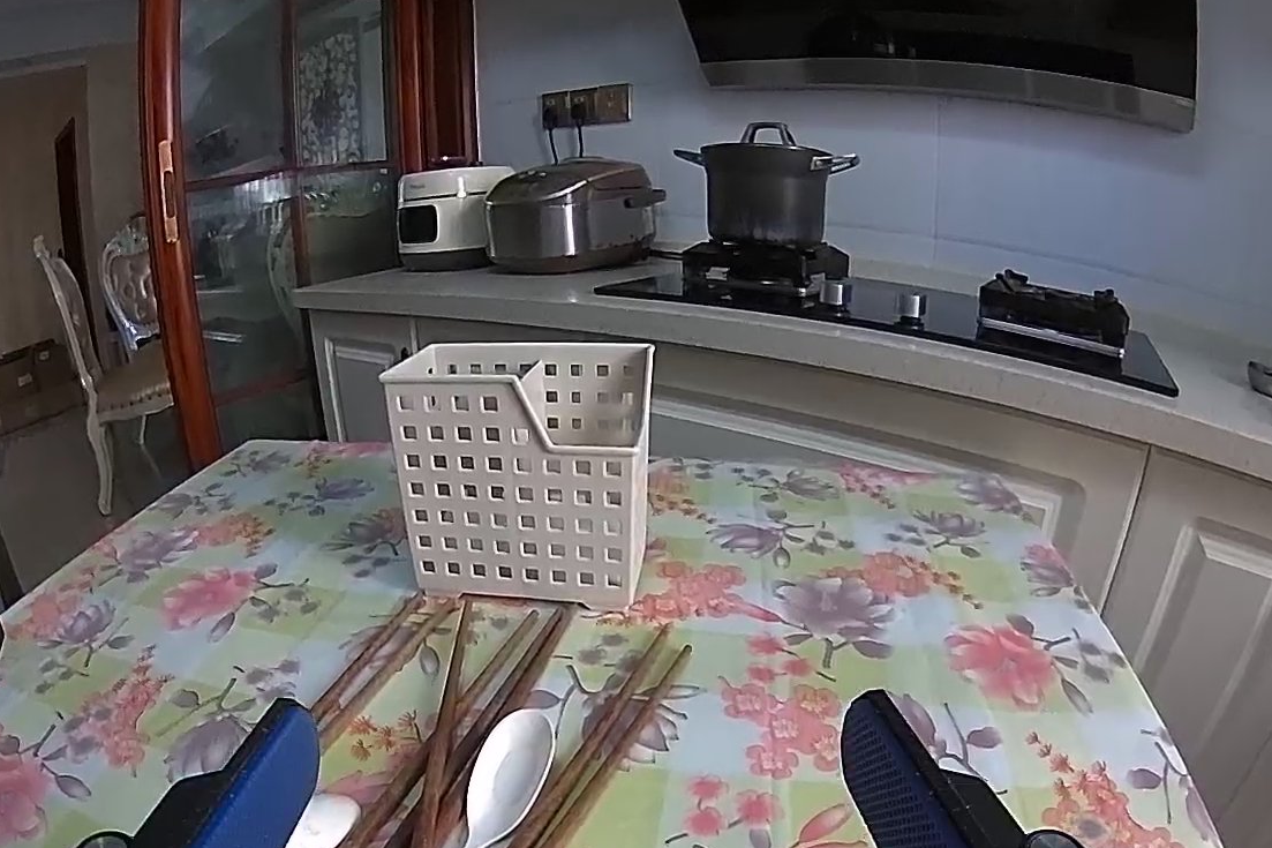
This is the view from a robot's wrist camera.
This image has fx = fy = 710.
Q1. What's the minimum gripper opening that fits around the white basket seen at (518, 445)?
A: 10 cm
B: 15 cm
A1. B

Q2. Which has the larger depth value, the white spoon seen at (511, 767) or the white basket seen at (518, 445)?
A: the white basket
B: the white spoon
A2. A

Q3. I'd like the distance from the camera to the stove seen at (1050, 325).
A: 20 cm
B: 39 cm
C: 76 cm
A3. C

